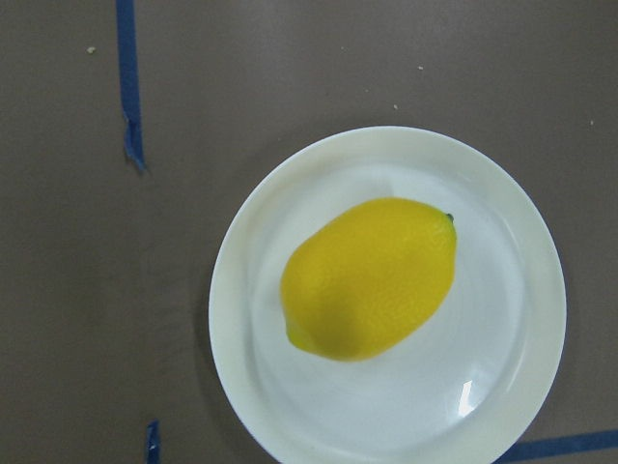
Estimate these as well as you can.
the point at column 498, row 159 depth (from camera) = 26.0 centimetres
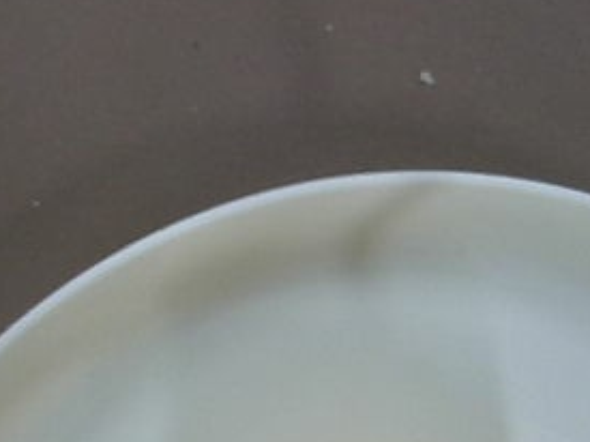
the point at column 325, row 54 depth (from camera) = 17.1 centimetres
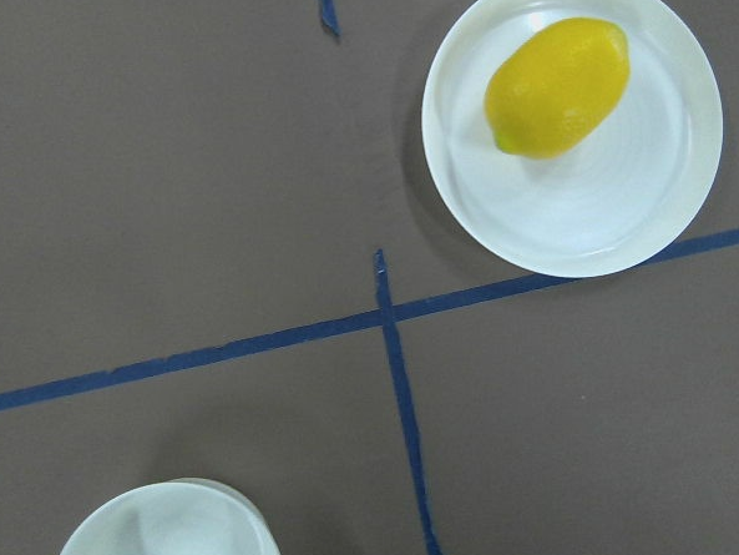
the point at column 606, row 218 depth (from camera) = 37.7 centimetres
